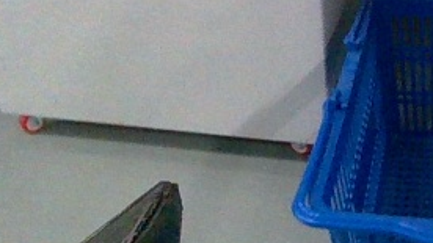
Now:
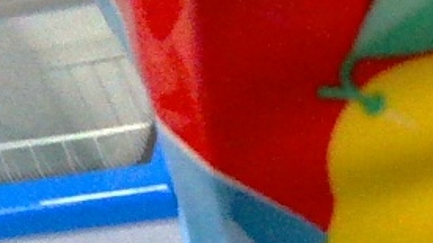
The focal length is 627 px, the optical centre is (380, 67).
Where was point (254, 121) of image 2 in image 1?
out of view
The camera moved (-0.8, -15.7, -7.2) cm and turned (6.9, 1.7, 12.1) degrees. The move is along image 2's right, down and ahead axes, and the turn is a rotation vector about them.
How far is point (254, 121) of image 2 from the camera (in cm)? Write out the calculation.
Match in image 1: out of view, so can't triangulate
Depth ≈ 5.5 cm
